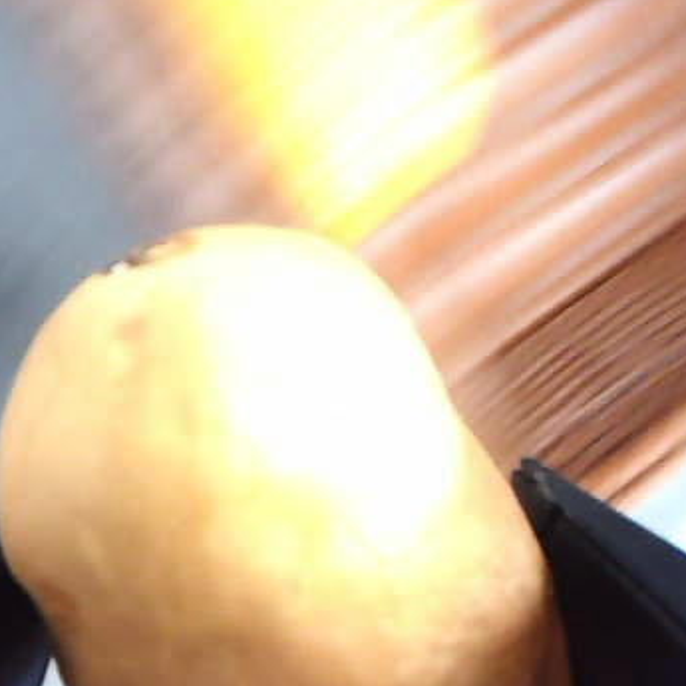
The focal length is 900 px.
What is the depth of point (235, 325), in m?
0.09
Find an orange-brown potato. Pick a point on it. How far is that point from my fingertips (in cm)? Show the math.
Where the fingertips would meet: at (296, 491), depth: about 13.3 cm
Orange-brown potato: at (279, 565), depth: about 8.0 cm
Ahead = object depth - fingertip depth = 8.0 - 13.3 = -5.3 cm
Right of the fingertips: about -0.2 cm
Down from the fingertips: about -0.4 cm
Distance = sqrt(ahead^2 + right^2 + down^2) = sqrt((-5.3)^2 + (-0.2)^2 + (-0.4)^2) = 5.3 cm
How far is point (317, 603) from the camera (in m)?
0.08
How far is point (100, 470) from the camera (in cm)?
8.3
